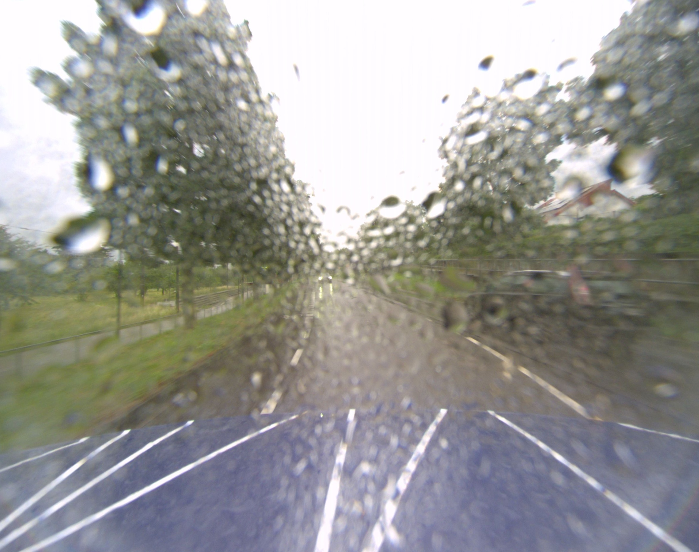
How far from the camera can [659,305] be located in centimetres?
383

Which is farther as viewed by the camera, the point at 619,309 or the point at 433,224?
the point at 433,224

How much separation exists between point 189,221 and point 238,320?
3.63 m

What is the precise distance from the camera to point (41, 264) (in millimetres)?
25907

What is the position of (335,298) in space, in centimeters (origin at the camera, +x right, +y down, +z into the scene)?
(-82, 136, 1653)

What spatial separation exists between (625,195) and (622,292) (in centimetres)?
4377

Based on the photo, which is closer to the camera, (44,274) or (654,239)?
(654,239)

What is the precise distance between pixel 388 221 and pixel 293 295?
35017 mm

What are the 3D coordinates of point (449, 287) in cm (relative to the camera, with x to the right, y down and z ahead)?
(630, 72, 1683)

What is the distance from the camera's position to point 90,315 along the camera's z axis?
24287 millimetres

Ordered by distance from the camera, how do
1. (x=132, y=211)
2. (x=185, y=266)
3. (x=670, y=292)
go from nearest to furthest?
1. (x=670, y=292)
2. (x=132, y=211)
3. (x=185, y=266)

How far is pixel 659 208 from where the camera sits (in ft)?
42.3

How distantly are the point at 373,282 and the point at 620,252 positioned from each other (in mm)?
23467

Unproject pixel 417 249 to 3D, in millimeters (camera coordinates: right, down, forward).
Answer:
(12776, -4927, 50644)

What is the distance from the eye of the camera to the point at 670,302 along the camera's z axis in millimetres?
3829

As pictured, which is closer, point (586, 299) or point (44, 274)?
point (586, 299)

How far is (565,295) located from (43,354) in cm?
1848

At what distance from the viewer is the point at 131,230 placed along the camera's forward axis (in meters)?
5.99

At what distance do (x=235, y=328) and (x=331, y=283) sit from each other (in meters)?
26.6

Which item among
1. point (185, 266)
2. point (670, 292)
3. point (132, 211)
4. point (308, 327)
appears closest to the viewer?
point (670, 292)

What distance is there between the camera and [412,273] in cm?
2686

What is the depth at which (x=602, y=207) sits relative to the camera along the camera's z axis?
111ft

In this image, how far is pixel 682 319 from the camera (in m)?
3.69
